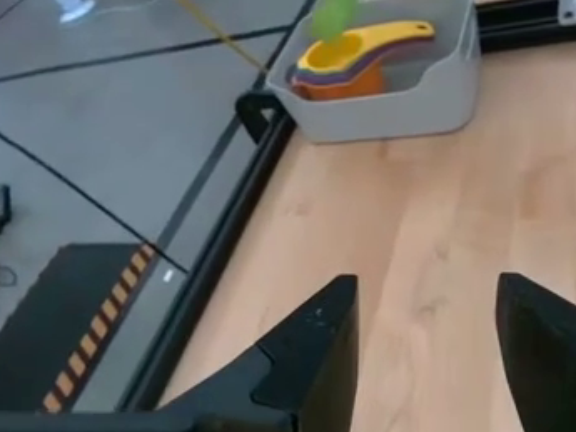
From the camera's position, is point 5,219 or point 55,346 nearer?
point 55,346

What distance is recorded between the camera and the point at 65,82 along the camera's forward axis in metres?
3.461

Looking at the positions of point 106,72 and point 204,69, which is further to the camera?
point 106,72

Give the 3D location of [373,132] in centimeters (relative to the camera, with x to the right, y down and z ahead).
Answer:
(8.4, -8.1, 52.0)

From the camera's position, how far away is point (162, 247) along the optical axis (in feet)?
6.452

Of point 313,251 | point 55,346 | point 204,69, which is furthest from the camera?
point 204,69

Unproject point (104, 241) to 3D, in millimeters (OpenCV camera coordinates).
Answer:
(-670, 93, 2178)

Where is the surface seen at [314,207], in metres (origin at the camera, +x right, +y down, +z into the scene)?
(0.027, -0.008, 0.507)

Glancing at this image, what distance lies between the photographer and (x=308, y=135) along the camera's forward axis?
56.3 centimetres

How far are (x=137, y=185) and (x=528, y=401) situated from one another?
7.644ft

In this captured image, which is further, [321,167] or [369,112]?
[321,167]

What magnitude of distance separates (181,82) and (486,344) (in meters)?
2.676

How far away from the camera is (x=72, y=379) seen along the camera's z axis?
1.736 meters

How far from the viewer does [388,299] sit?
402 mm

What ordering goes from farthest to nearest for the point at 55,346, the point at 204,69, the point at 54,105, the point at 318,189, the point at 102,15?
1. the point at 102,15
2. the point at 54,105
3. the point at 204,69
4. the point at 55,346
5. the point at 318,189

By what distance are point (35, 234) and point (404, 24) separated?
2.216m

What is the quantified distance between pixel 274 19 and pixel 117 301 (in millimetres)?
1704

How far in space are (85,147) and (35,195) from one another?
0.310 m

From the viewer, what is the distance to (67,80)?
11.387 feet

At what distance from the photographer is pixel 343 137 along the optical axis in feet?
1.780

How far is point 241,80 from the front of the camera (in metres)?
2.561

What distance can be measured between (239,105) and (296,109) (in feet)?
0.378

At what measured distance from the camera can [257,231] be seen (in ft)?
1.710
